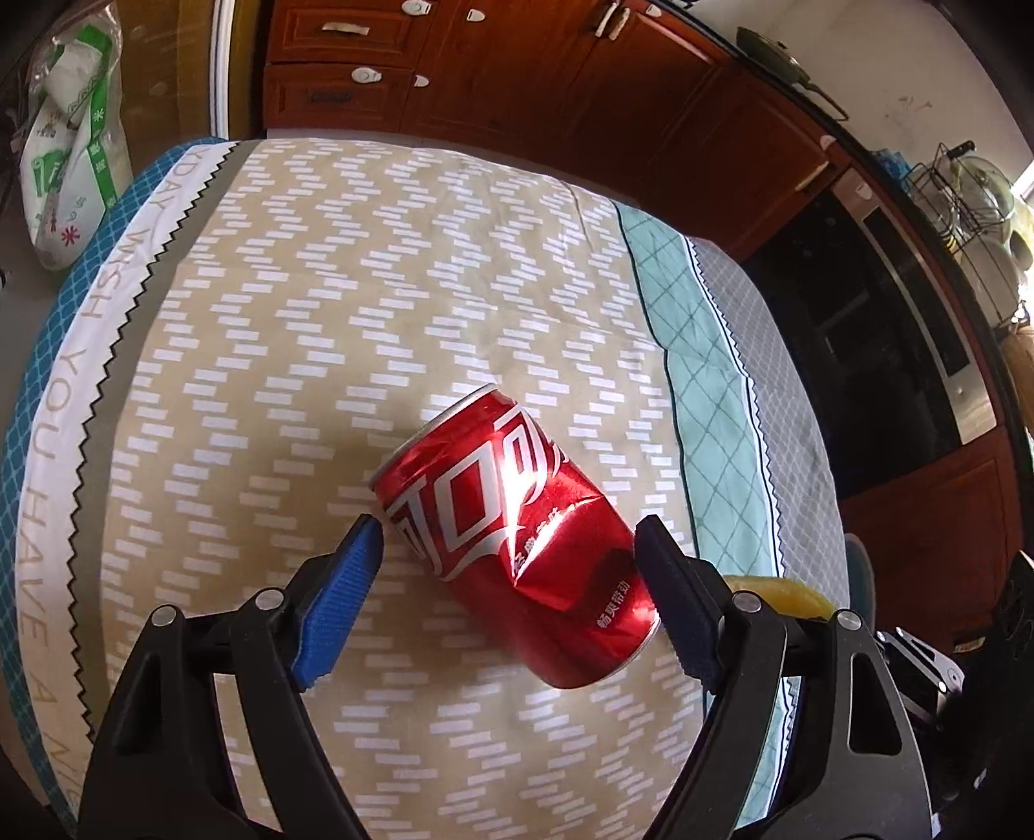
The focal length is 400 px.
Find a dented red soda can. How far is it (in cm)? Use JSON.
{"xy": [517, 537], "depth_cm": 10.1}
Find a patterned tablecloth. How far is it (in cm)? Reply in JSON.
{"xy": [324, 311], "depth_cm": 16.2}
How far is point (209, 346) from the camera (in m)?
0.14
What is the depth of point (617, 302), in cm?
24.1
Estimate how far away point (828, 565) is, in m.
0.23
